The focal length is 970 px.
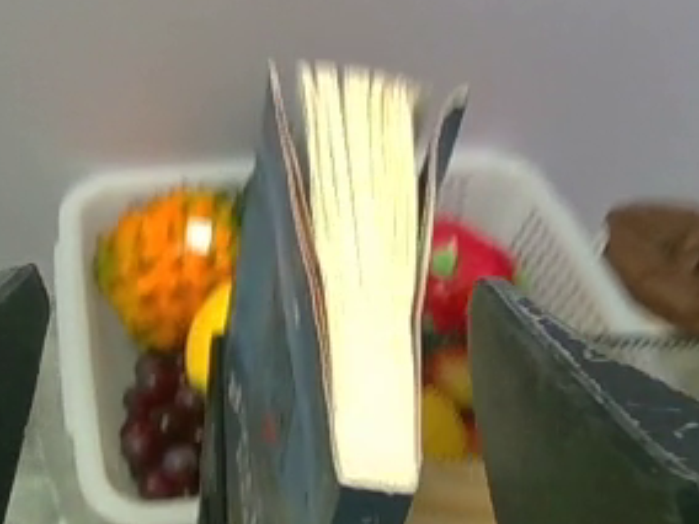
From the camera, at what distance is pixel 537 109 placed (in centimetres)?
68.8

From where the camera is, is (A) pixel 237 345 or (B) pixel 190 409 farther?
(B) pixel 190 409

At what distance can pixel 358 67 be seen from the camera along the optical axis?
626 mm

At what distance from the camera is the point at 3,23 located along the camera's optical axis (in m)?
0.54

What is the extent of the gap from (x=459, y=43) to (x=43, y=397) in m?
0.36

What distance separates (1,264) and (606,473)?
2.120 feet

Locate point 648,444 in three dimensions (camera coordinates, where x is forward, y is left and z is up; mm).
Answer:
(87, -26, -16)

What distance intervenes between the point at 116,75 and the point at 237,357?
0.29 metres

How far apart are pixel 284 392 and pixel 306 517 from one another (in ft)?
0.14

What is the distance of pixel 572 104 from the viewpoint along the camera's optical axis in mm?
691

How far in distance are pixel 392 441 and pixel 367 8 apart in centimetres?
43.6

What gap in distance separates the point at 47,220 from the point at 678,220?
0.44 metres

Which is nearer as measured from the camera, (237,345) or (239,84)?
(237,345)

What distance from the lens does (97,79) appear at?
584mm

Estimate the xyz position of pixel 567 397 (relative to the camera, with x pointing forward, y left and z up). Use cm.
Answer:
(10.1, -2.2, -1.4)

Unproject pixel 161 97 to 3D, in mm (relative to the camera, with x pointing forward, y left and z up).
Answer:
(605, 121, 106)

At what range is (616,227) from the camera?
0.68 metres

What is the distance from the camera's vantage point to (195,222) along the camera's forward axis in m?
0.60

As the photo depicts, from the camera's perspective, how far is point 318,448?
0.715 ft

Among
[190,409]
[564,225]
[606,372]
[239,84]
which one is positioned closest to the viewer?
[606,372]

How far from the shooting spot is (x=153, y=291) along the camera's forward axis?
1.910 ft

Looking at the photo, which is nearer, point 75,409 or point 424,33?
point 75,409

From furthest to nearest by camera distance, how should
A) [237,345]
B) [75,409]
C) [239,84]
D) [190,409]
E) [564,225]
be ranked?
[564,225], [239,84], [190,409], [75,409], [237,345]
